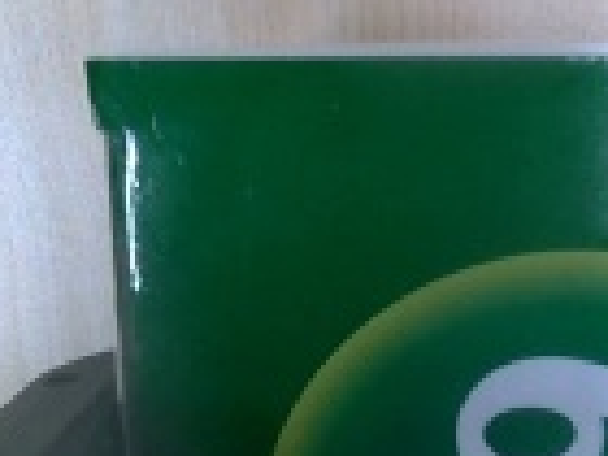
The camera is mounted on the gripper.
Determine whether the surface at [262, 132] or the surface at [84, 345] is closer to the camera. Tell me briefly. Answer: That's the surface at [262, 132].
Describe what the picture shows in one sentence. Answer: A close-up shows a glossy green box-like object with a yellow-green curved band and part of a white character, in front of a pale surface with a dark gray object at the lower left.
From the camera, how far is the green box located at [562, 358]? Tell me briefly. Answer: About 7.0 cm from the camera.
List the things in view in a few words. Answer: green box-like object, dark gray object, pale surface
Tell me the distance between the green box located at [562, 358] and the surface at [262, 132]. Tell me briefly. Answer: About 2.8 cm.
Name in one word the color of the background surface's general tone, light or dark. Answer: Light
